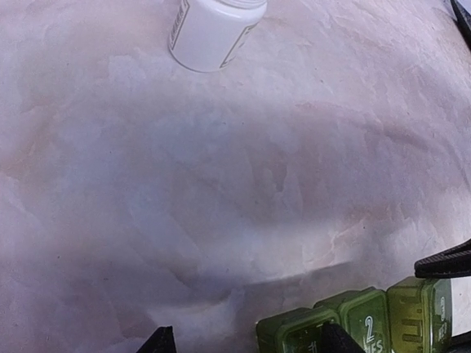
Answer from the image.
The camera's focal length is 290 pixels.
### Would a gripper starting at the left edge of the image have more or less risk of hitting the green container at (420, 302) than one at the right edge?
Less.

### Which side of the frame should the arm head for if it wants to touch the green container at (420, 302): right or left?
Right.

